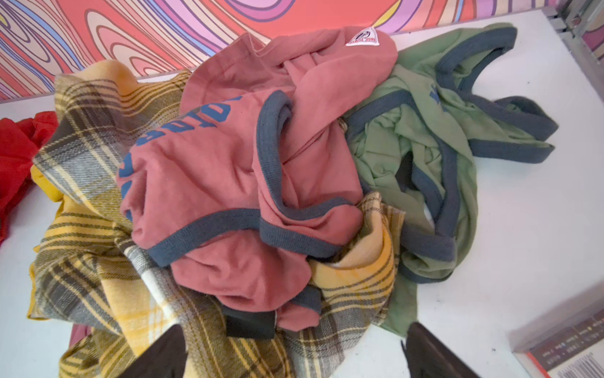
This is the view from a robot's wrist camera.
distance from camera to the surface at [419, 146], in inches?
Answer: 10.3 inches
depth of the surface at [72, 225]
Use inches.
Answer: 7.4 inches
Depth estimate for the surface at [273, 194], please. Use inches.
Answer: 7.0 inches
